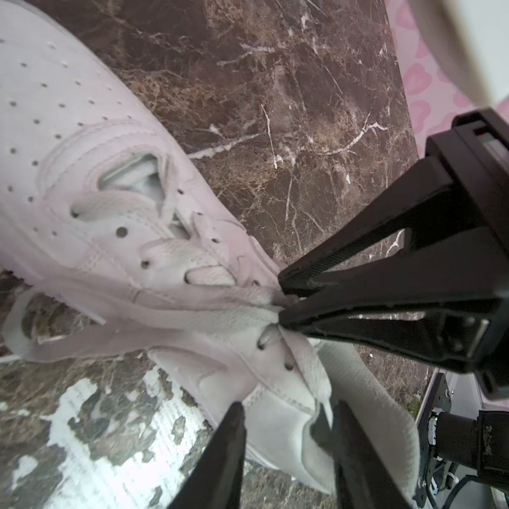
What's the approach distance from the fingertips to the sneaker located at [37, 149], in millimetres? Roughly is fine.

42 mm.

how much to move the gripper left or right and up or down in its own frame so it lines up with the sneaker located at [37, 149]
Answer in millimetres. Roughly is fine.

Left by 85 mm and up by 74 mm.

